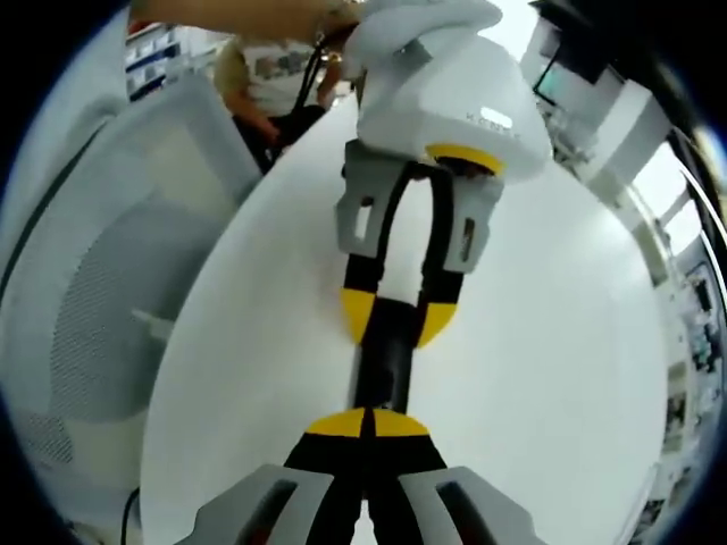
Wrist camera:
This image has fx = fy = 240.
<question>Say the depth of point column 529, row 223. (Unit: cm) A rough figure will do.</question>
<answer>29 cm</answer>
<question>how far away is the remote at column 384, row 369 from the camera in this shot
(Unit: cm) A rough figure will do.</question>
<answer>16 cm</answer>
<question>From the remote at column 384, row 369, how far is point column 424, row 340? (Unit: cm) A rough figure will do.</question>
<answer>4 cm</answer>
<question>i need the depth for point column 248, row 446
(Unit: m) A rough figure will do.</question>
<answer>0.13 m</answer>
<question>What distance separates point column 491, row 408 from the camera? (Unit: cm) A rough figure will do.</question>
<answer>17 cm</answer>
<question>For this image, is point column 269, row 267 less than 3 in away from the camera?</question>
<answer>no</answer>
